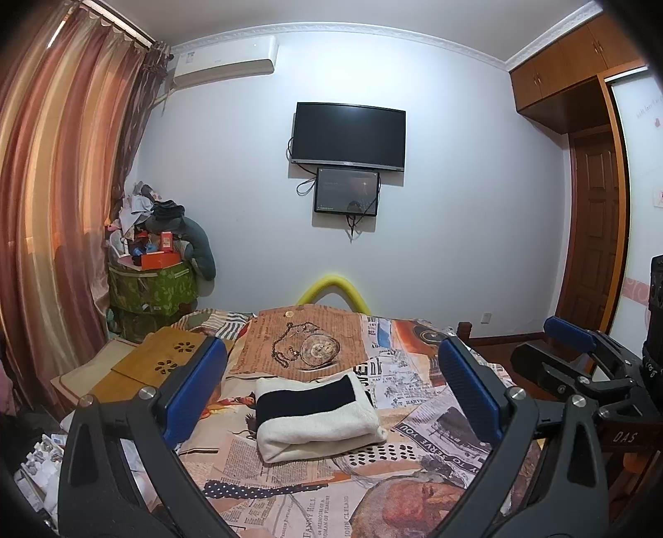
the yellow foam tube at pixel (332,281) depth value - 1.7 meters
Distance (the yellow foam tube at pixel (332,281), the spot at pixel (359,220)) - 0.4 meters
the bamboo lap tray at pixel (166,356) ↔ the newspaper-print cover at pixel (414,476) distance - 0.8 meters
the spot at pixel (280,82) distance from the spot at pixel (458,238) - 1.7 meters
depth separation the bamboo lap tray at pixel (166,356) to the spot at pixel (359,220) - 1.0 meters
